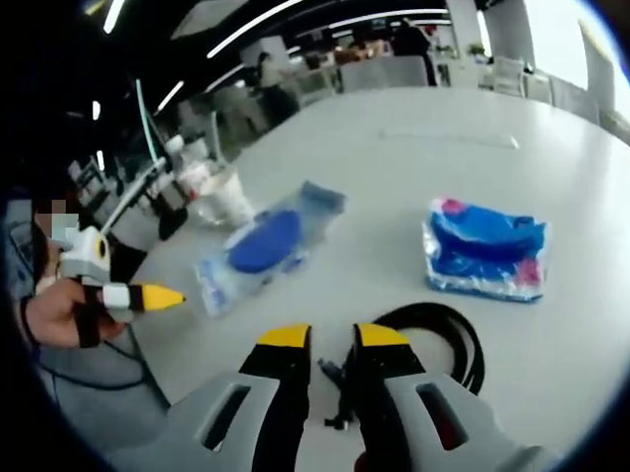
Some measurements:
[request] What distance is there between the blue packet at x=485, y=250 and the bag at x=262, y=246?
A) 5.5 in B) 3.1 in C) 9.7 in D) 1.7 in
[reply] C
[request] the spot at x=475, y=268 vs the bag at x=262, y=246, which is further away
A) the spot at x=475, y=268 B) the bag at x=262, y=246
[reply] B
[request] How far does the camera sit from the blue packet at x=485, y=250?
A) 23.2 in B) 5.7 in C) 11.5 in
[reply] B
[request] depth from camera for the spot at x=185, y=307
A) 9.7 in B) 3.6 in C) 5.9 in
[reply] A
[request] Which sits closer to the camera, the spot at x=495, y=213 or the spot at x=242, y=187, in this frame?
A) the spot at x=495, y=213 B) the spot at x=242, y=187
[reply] A
